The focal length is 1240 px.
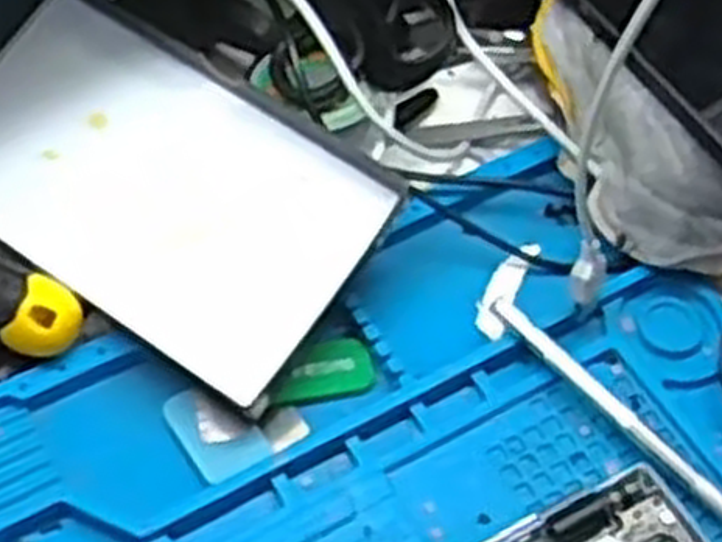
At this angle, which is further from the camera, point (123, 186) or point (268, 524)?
point (123, 186)

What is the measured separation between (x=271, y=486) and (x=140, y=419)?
5.3 centimetres

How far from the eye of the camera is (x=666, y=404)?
0.458 meters

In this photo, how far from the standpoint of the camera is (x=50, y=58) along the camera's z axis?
491 mm

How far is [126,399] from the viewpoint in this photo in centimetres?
44.7

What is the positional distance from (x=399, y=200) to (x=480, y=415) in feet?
0.272

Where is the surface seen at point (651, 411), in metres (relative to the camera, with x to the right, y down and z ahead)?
(0.106, 0.051, 0.457)

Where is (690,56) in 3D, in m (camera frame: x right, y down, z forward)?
(0.129, -0.084, 0.483)

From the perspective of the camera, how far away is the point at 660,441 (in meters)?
0.445

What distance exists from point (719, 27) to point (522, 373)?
0.158m

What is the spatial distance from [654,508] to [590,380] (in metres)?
0.053

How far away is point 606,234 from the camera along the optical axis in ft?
1.583

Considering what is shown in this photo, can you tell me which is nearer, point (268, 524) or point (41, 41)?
point (268, 524)

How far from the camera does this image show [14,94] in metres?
0.488

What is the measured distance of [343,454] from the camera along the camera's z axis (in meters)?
0.442

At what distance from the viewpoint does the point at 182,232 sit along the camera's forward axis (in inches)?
18.62

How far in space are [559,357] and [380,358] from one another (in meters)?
0.065

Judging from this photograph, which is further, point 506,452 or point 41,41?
point 41,41

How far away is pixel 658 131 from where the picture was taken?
0.476 metres

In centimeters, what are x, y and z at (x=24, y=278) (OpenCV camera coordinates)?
(-11.9, 0.2, 43.7)

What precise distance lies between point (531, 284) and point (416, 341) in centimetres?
5.7
